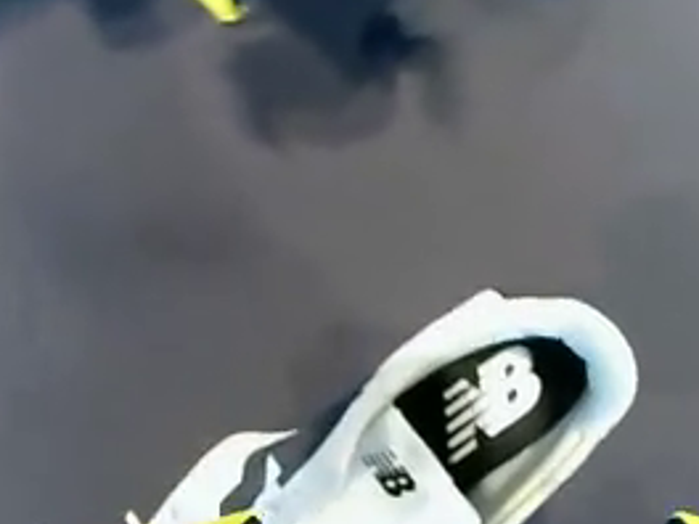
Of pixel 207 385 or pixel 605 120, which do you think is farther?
pixel 605 120

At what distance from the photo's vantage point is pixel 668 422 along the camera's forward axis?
26.9cm

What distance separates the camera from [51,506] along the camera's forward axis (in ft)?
0.908

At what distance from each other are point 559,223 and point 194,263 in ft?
0.673

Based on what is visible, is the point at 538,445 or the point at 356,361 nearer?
the point at 538,445

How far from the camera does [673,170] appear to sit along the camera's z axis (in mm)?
302

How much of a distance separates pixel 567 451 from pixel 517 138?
19.0cm

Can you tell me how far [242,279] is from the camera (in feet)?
0.982

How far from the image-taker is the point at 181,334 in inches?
11.60

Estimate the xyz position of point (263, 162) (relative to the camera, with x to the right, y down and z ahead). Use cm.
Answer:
(-5.0, -5.6, 31.3)

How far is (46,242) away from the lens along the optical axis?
0.311m

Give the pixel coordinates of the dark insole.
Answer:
(472, 414)

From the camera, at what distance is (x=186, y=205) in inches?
12.23

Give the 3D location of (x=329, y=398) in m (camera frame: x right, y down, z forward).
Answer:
(-0.011, 0.070, 0.283)

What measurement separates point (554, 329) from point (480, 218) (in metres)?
0.127

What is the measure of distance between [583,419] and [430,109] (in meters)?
0.201

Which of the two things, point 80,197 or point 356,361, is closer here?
point 356,361

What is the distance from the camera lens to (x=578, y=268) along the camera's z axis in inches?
11.48
